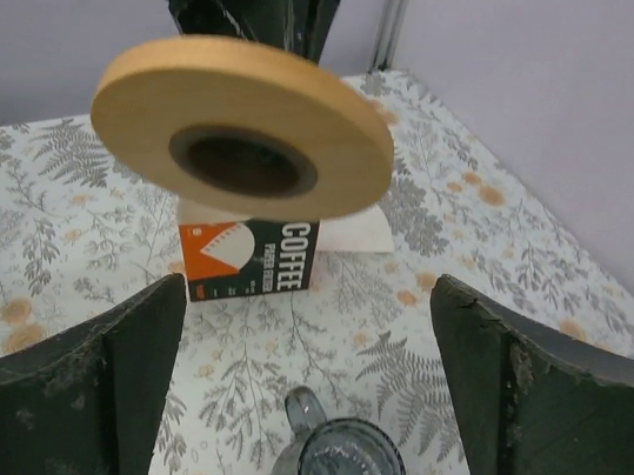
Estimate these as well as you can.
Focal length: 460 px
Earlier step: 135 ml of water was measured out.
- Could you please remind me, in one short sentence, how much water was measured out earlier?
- The amount of water measured out earlier was 135 ml.
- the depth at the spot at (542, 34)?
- 61.1 cm
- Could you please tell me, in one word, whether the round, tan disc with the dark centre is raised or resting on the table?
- Raised
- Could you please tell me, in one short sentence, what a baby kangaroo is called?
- A baby kangaroo is called a joey.
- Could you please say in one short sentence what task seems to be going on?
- Someone or a robot seems to be setting up equipment to make filter coffee.
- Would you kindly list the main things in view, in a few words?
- Tan disc with dark centre, coffee filter box, grey rounded object, patterned table covering, black gripper jaws.
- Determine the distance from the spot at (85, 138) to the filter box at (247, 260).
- 35.1 cm
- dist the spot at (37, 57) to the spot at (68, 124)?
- 10.1 cm
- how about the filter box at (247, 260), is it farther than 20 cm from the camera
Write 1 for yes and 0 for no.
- 1
